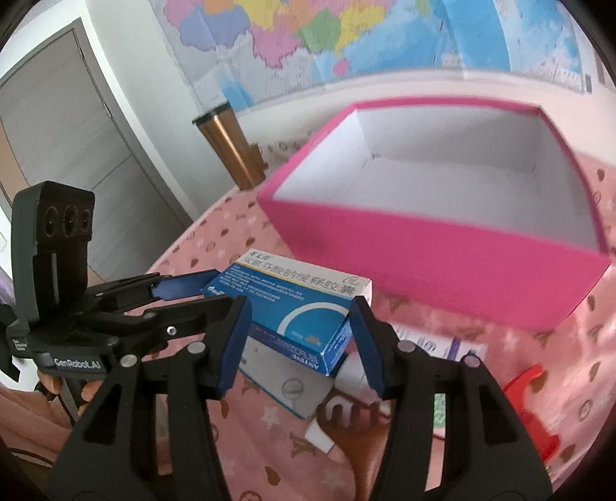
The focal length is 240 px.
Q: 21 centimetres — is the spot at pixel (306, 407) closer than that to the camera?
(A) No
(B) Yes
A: B
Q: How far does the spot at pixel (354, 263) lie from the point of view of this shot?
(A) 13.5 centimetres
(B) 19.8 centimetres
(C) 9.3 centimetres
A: B
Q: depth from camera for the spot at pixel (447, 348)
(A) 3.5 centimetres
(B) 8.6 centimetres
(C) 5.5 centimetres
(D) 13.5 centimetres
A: D
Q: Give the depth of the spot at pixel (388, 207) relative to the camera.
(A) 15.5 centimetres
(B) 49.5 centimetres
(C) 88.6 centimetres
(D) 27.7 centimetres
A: D
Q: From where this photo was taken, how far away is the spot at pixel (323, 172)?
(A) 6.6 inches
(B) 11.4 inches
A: B
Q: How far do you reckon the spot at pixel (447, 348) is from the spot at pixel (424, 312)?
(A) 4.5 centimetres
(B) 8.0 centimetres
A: A
